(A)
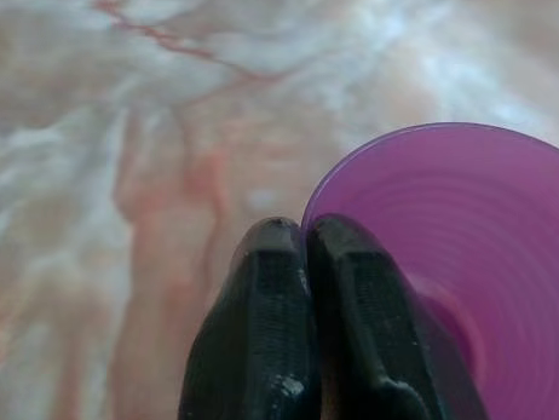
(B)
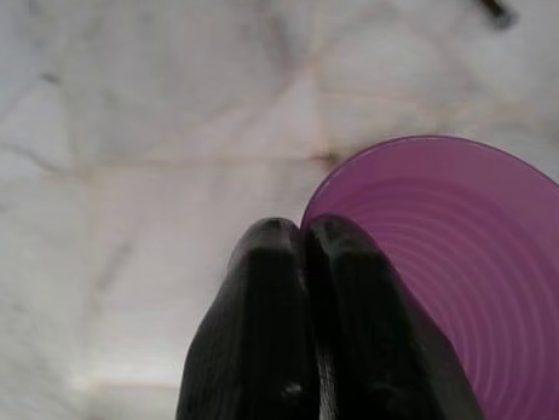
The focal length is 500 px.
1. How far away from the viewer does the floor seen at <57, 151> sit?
~77.8 centimeters
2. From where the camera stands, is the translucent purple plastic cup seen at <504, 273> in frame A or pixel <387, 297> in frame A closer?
pixel <387, 297> in frame A
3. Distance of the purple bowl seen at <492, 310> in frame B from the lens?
~13.2 centimeters
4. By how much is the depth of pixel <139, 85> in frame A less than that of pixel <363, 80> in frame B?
46.8 centimeters
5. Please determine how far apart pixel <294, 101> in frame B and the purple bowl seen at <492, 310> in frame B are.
~63.1 centimeters
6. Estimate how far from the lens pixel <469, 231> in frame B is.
~13.5 centimeters
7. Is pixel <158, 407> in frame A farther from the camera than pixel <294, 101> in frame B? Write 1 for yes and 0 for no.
0
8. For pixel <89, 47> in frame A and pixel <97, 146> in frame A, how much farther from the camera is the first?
~3.8 centimeters
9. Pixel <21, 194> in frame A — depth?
~23.1 centimeters
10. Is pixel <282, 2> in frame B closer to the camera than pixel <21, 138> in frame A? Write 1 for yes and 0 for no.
0
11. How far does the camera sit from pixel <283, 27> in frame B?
~75.8 centimeters
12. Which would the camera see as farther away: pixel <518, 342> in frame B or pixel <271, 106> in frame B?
pixel <271, 106> in frame B
